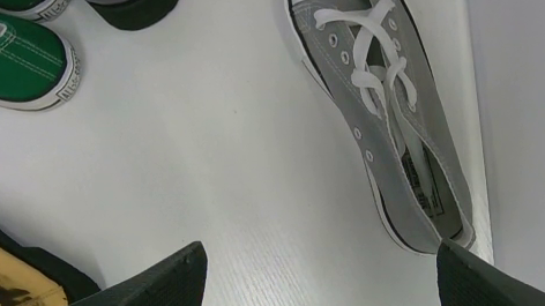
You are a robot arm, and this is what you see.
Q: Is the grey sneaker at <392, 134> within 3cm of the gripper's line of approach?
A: No
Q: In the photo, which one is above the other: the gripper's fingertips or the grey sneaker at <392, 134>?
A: The grey sneaker at <392, 134>
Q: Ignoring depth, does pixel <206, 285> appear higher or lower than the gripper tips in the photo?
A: Lower
